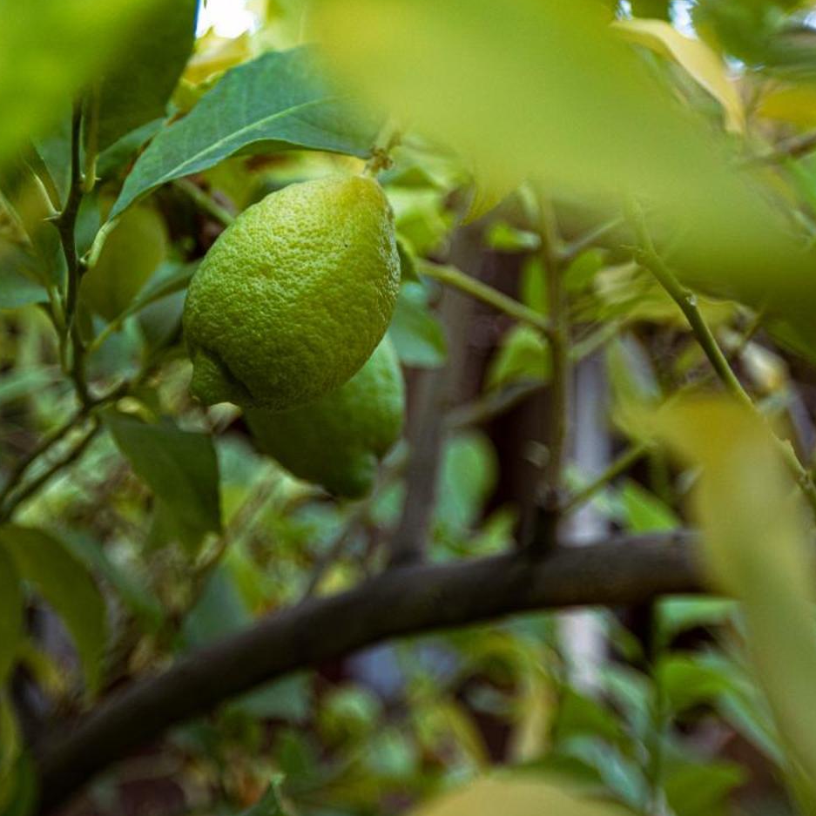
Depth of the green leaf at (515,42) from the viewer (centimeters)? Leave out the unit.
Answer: 18.7
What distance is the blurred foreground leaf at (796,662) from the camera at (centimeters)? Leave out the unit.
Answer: 19.8
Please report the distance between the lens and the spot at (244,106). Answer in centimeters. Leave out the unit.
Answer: 38.7
